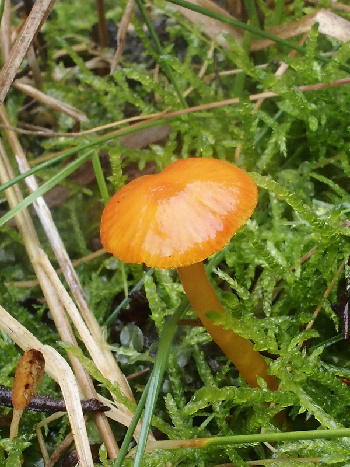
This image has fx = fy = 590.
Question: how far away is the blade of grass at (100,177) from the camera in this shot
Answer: 4 inches.

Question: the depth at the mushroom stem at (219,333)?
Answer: 3 inches.

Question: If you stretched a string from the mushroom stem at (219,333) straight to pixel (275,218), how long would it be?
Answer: I get 1 inch.

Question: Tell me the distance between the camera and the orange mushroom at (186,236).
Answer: I'd say 3 inches.

